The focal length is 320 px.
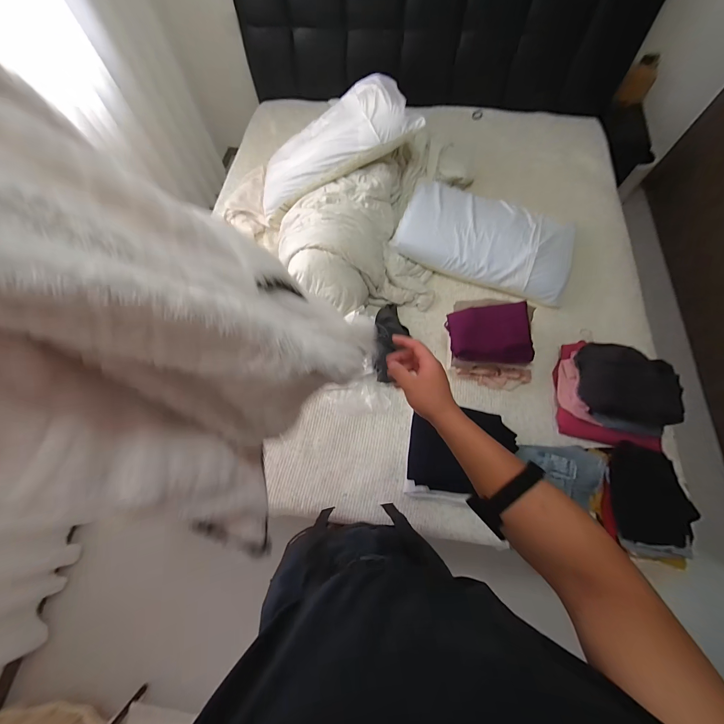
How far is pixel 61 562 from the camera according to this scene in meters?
1.296

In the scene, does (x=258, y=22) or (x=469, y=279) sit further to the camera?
(x=258, y=22)

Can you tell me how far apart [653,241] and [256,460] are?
9.331 feet

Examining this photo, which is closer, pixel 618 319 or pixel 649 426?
pixel 649 426

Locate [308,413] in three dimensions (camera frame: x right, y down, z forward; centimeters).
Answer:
(-17.8, 17.3, 105.0)

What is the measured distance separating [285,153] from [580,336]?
1383 mm

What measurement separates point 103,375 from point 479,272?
1.158 m

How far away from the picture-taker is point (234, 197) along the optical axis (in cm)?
138.0

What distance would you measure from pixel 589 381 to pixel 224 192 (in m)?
1.630

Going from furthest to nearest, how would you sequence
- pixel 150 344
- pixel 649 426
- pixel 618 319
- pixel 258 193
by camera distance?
1. pixel 258 193
2. pixel 618 319
3. pixel 649 426
4. pixel 150 344

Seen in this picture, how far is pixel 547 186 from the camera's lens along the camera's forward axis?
1.524m

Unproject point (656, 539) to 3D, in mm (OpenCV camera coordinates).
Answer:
(794, 480, 851)

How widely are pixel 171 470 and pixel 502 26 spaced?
210.2 centimetres

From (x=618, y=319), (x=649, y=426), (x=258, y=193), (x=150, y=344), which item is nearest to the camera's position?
(x=150, y=344)

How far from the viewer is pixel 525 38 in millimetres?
1429

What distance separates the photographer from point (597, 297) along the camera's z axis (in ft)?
4.149

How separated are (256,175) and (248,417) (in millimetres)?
1437

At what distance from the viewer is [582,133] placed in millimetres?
1583

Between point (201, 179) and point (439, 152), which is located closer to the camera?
point (439, 152)

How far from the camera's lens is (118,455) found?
270 mm

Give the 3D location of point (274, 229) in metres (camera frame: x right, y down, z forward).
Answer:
(-0.365, -0.551, 1.323)

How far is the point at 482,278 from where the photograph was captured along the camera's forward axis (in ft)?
3.889

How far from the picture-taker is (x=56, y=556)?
1.284 meters
